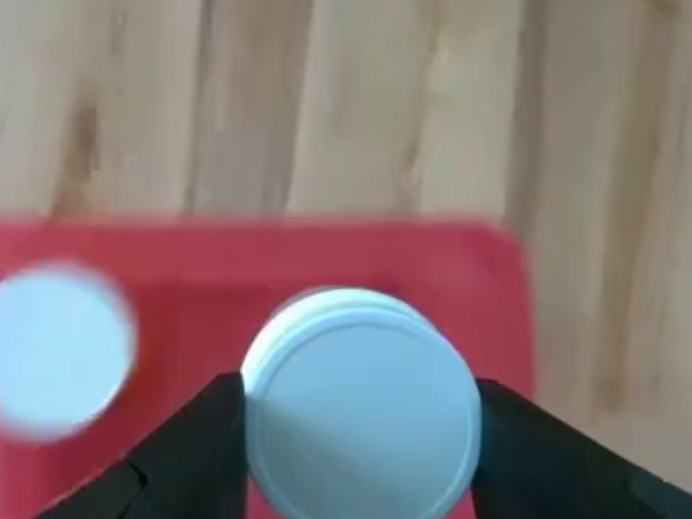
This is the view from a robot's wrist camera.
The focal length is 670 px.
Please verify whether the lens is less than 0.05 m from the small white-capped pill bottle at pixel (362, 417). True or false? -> false
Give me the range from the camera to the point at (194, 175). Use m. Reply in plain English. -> It's about 0.256 m away.
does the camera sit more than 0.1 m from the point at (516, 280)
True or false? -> true
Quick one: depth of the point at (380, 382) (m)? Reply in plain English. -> That's 0.095 m.
